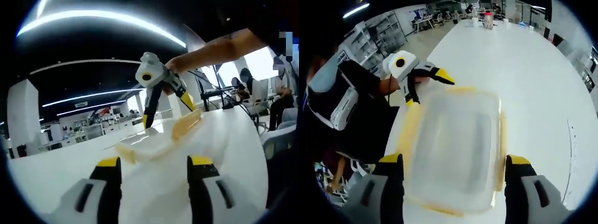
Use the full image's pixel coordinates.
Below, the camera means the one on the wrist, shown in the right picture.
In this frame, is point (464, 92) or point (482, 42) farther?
point (482, 42)

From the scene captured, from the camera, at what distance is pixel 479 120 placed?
0.210m

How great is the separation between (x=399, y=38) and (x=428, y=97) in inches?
185.83

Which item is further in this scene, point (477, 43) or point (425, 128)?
point (477, 43)

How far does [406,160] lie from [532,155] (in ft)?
0.935

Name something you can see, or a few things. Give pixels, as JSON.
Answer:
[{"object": "white table", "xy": [541, 84]}, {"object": "small container", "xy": [487, 19]}, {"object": "clear storage box", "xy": [453, 145]}]

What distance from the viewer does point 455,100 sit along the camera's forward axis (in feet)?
0.807

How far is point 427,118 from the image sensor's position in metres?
0.234

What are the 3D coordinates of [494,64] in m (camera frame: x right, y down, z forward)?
(0.143, -0.176, 0.296)

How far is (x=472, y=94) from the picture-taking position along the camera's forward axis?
246 millimetres

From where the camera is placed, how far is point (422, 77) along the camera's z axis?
28.6 cm

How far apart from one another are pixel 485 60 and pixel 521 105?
8.44 inches

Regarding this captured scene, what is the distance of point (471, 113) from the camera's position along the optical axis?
0.727 ft

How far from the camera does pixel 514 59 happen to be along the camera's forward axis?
0.300 metres

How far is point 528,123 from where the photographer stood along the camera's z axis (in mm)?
184

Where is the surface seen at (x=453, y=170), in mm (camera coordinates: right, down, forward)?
(-1, 111, 170)

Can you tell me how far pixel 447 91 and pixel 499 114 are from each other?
0.487 feet

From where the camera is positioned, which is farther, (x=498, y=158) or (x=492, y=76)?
(x=492, y=76)
